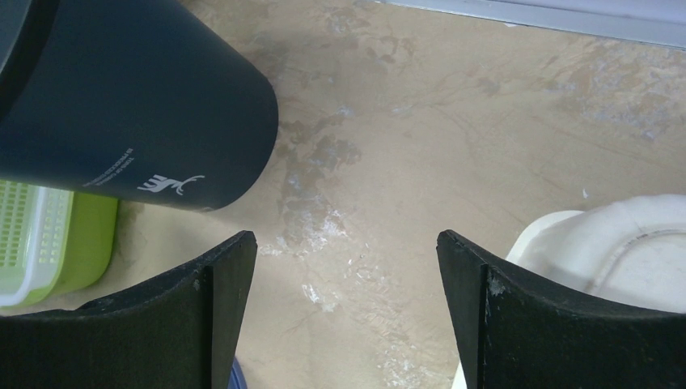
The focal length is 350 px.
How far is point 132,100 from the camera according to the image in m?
0.27

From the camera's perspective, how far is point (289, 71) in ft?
1.49

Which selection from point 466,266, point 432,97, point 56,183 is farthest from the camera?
point 432,97

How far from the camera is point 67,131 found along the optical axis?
250mm

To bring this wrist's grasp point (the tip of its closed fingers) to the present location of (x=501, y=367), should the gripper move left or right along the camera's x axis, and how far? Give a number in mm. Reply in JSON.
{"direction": "right", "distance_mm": 40}

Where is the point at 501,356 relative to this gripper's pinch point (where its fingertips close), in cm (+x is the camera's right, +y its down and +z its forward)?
(4.0, 2.4, -6.1)

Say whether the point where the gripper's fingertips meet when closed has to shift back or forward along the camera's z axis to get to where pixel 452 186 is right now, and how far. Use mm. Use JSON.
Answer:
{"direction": "forward", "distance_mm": 199}

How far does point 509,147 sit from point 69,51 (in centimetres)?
35.8

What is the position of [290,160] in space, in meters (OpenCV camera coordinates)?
(-0.073, -0.047, 0.430)

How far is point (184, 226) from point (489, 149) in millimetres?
399

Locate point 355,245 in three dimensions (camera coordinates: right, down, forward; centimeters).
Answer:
(0.7, 4.9, 37.8)

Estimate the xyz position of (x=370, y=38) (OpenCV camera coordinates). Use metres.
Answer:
(0.026, -0.192, 0.416)

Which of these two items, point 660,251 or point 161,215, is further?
point 161,215

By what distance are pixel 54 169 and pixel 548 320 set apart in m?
0.34

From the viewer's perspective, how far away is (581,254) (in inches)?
5.32

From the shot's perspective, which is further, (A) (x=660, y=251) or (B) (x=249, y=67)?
(B) (x=249, y=67)

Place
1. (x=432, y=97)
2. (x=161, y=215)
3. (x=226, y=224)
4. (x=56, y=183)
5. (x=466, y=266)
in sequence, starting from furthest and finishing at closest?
(x=161, y=215) → (x=226, y=224) → (x=432, y=97) → (x=56, y=183) → (x=466, y=266)

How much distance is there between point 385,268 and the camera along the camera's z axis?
36.1 centimetres

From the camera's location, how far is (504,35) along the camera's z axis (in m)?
0.35

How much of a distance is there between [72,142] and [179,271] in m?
0.23

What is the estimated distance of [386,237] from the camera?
1.202ft

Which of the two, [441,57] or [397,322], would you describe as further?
[441,57]

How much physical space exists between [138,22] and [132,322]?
28.3 cm

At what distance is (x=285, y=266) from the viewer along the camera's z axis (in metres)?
0.41

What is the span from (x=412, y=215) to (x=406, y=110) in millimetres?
116

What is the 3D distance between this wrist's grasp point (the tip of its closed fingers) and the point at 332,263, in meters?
0.24

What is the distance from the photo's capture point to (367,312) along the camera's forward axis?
360 millimetres
